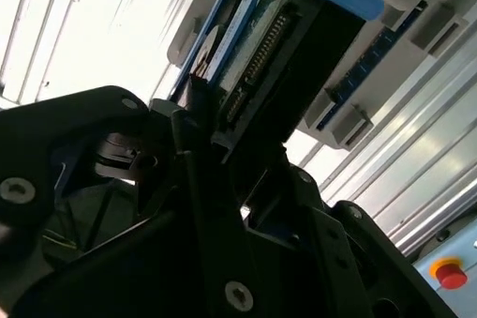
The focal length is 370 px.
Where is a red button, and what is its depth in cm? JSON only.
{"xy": [451, 276], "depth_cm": 41.3}
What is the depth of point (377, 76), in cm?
34.5
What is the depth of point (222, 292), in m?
0.065
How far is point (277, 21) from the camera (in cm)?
10.9
